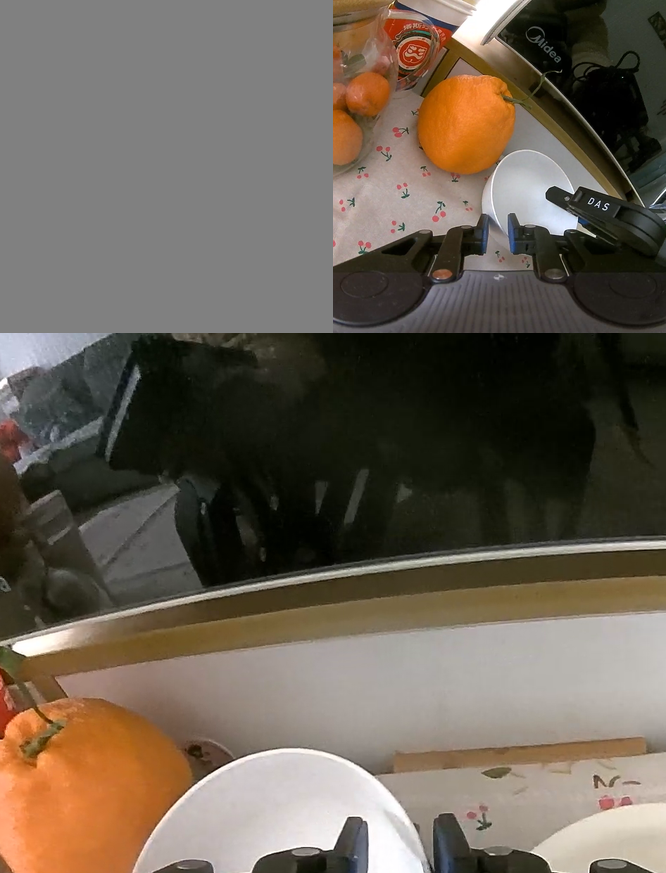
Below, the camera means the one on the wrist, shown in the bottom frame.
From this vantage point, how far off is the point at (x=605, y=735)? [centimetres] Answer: 19.8 centimetres
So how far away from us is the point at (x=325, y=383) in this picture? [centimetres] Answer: 10.8 centimetres
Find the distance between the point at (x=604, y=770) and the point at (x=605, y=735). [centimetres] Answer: 1.6 centimetres
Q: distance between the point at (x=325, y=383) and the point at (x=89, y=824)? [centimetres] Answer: 16.3 centimetres
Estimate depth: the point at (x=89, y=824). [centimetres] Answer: 16.6 centimetres
